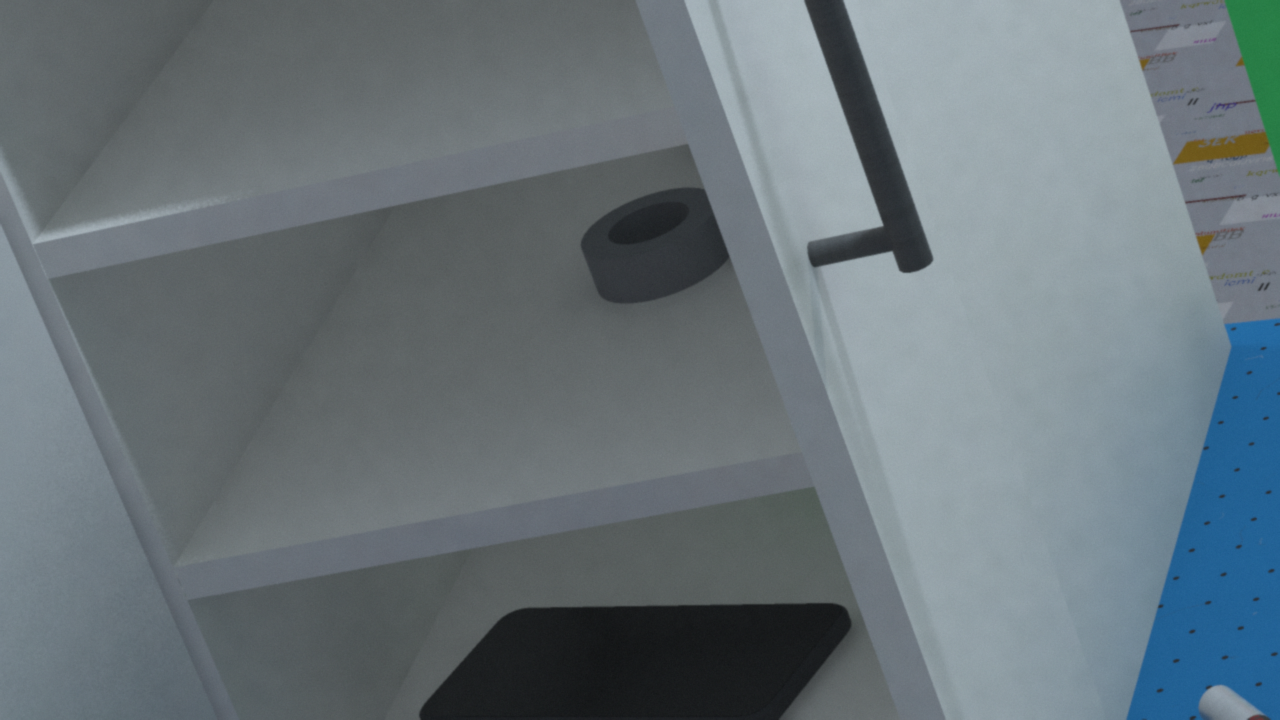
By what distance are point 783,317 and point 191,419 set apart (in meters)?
0.39

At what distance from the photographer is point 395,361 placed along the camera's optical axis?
180.9 cm

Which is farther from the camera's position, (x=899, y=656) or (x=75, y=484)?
(x=75, y=484)

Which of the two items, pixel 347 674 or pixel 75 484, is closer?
pixel 75 484

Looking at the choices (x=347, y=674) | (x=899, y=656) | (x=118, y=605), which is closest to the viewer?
(x=899, y=656)

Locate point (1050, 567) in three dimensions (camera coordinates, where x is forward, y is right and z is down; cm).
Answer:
(161.8, 13.8, 7.0)

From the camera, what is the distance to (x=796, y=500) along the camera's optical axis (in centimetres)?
189.8

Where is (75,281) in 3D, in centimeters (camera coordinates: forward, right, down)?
(168.4, -19.7, -2.7)

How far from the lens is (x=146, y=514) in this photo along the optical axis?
1704 millimetres

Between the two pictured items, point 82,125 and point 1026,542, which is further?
point 82,125

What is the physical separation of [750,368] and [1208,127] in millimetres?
2298

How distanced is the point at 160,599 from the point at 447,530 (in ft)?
0.38

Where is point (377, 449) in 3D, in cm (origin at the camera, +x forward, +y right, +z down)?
(174.4, -9.5, 3.2)

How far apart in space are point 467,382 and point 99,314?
0.15 metres

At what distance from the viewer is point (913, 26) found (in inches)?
63.36

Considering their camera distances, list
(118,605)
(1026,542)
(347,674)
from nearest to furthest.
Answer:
(1026,542) < (118,605) < (347,674)

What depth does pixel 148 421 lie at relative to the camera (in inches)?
67.54

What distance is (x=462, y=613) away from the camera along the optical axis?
1.91 metres

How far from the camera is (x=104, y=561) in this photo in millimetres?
1701

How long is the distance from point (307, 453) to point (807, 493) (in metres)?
0.23

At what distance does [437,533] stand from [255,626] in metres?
0.12

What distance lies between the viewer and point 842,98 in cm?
141.0

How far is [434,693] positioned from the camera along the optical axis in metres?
1.84
